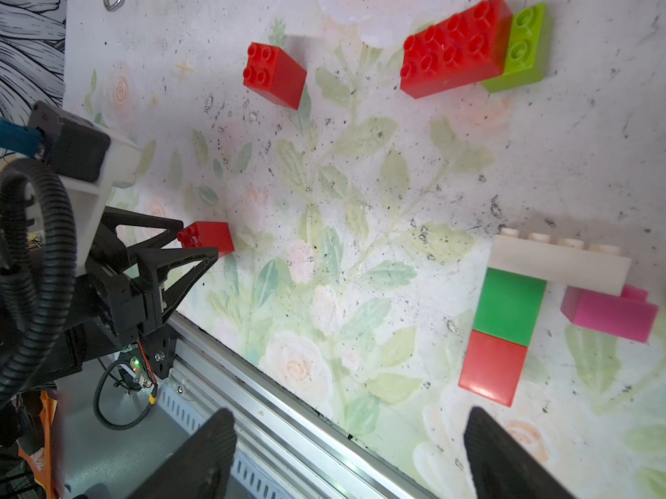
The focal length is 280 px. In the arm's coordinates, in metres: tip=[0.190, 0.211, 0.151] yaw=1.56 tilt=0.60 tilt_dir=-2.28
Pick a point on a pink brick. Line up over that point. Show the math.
Pink brick: pixel (621, 316)
Spot straight below the gripper: (434, 315)
Offset right in the picture ~ 0.101 m
Offset up in the picture ~ 0.020 m
Picture right, in the arm's axes = (cos(yaw), sin(yaw)) = (cos(1.56), sin(1.56)) = (0.011, 1.000)
Picture up, in the arm's axes = (-sin(yaw), cos(yaw)) = (-1.000, 0.011)
Move = offset right * picture right + offset up * picture up = 0.101 * (0.011, 1.000) + 0.020 * (-1.000, 0.011) = (-0.019, 0.101) m
New position = tip + move = (0.190, 0.211) + (-0.019, 0.101) = (0.171, 0.312) m
Length of the move = sqrt((-0.019)**2 + 0.101**2) = 0.103 m
Lined up already (within 0.02 m)? 0.103 >= 0.02, so no
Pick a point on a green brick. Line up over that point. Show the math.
Green brick: pixel (510, 298)
Spot straight below the gripper: (434, 315)
Offset right in the picture ~ 0.050 m
Offset up in the picture ~ 0.024 m
Picture right, in the arm's axes = (cos(yaw), sin(yaw)) = (cos(1.56), sin(1.56)) = (0.011, 1.000)
Picture up, in the arm's axes = (-sin(yaw), cos(yaw)) = (-1.000, 0.011)
Move = offset right * picture right + offset up * picture up = 0.050 * (0.011, 1.000) + 0.024 * (-1.000, 0.011) = (-0.023, 0.050) m
New position = tip + move = (0.190, 0.211) + (-0.023, 0.050) = (0.167, 0.261) m
Length of the move = sqrt((-0.023)**2 + 0.050**2) = 0.055 m
Lined up already (within 0.02 m)? 0.055 >= 0.02, so no
